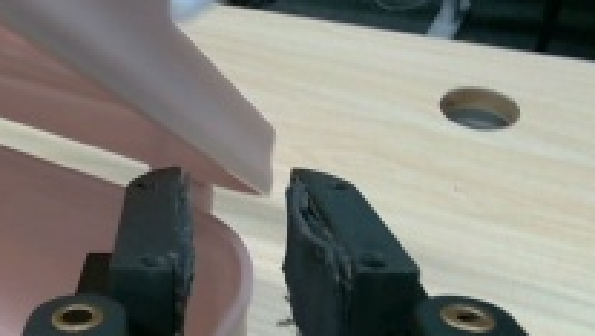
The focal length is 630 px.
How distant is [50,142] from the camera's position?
1.319 feet

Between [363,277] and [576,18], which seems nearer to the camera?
[363,277]

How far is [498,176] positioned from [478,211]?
3.4cm

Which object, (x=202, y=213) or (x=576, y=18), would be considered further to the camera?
(x=576, y=18)

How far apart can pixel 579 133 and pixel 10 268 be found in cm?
34.3

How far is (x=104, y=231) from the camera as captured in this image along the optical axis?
0.205 meters

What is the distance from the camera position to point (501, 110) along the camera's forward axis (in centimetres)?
45.3

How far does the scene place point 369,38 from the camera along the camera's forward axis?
1.673 ft

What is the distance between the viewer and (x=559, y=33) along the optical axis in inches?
67.51

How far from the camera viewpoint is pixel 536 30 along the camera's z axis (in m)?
1.725

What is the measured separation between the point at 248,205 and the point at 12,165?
17.5 cm

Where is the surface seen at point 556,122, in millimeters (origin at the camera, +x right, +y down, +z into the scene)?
(159, -29, 428)

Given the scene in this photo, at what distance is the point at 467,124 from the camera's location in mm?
439

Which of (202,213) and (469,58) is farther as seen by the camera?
(469,58)

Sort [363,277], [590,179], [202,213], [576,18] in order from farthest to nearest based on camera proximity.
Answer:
[576,18] → [590,179] → [202,213] → [363,277]

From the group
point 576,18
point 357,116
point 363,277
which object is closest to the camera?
point 363,277

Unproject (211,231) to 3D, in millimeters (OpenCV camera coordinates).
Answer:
(-24, 18, 175)

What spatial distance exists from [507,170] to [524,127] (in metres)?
0.047

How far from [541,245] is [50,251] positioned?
247 millimetres

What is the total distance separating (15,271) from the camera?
0.250 meters

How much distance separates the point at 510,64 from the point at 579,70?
4.4 centimetres

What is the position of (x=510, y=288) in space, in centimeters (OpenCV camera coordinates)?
(10.1, 5.9, 32.4)

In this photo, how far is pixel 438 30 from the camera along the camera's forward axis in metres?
1.685
